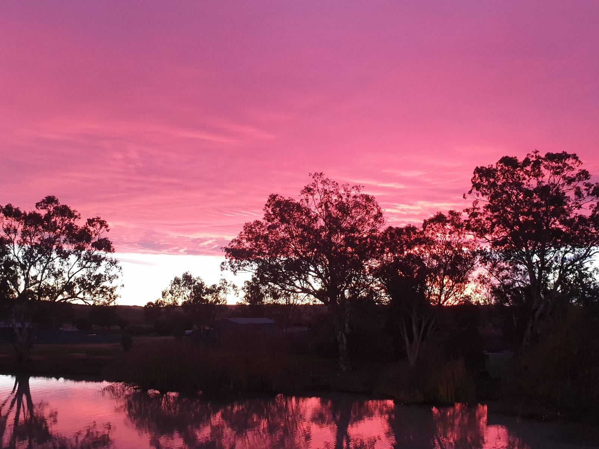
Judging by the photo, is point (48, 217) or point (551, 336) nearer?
point (551, 336)

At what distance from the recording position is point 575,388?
1529 cm

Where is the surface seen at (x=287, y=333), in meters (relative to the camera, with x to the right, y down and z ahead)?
(-0.77, 7.01, 39.20)

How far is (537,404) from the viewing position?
16158 mm

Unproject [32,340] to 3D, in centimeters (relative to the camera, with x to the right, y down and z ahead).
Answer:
(-1337, 580, 3064)

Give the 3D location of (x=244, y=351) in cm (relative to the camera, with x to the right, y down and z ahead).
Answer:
(-203, 474, 2275)

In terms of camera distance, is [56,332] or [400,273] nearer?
[400,273]

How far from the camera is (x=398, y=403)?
19.0 meters

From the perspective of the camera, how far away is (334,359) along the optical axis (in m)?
31.3

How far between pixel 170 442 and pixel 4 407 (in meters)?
8.04

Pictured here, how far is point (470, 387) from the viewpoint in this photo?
18.7 meters

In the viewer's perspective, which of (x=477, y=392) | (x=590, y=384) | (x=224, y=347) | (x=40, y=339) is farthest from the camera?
(x=40, y=339)

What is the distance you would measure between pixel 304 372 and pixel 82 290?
1258cm

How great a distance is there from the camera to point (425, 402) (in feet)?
61.4

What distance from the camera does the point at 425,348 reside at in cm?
2571

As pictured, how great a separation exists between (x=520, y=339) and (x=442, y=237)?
6287mm

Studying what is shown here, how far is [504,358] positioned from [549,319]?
2281 mm

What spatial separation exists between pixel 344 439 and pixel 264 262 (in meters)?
12.2

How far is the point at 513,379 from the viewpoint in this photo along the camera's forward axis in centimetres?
1740

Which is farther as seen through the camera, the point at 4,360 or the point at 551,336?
the point at 4,360

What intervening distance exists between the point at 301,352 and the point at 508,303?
12683mm

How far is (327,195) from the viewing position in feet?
83.3

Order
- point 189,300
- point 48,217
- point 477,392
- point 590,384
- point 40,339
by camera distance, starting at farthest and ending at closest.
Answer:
1. point 189,300
2. point 40,339
3. point 48,217
4. point 477,392
5. point 590,384
